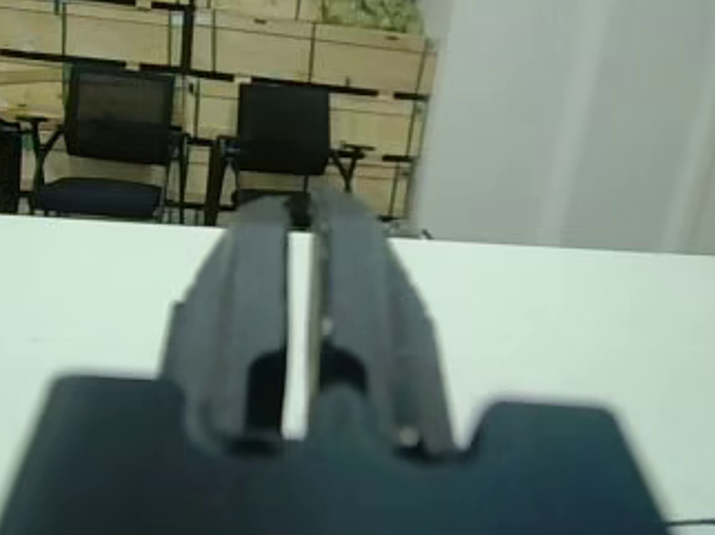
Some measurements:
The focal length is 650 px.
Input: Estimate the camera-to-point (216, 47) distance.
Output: approximately 301 centimetres
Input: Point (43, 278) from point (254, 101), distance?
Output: approximately 227 centimetres
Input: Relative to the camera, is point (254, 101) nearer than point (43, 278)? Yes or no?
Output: no
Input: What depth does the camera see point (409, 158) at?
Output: approximately 329 centimetres
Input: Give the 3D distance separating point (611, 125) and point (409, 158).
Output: approximately 91 centimetres
